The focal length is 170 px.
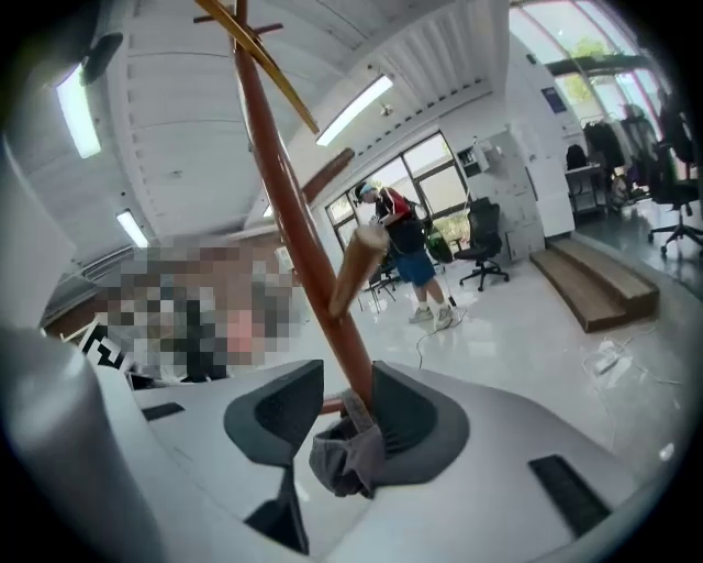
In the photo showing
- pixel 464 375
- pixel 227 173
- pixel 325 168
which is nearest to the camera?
pixel 325 168

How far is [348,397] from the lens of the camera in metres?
0.15

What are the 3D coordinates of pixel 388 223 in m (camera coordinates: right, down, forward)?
(0.319, -0.481, 1.391)

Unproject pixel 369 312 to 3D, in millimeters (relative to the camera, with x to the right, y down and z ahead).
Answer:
(295, 564, 2696)

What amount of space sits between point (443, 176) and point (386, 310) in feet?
9.18

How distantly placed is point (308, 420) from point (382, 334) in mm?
1944

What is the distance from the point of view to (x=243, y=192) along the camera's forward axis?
9.162 feet

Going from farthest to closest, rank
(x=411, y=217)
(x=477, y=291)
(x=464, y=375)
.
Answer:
(x=477, y=291) → (x=411, y=217) → (x=464, y=375)

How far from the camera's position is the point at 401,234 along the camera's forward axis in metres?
1.40

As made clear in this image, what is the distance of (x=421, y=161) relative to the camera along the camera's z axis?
2825 mm

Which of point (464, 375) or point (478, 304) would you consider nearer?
point (464, 375)

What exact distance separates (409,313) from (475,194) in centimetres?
208.8

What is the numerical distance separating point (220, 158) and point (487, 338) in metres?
3.77

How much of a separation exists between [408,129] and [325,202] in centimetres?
292.5

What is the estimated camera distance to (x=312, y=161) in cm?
286.4

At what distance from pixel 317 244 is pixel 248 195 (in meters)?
3.96

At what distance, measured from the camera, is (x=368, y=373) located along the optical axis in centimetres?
15.4

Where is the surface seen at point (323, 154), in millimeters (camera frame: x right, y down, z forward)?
(-559, -2456, 2803)

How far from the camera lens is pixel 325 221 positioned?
15.854 feet

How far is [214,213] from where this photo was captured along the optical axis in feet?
9.42

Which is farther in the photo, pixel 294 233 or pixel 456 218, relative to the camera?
pixel 456 218

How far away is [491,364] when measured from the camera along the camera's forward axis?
0.84 metres

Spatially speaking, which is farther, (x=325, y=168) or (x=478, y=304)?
(x=478, y=304)
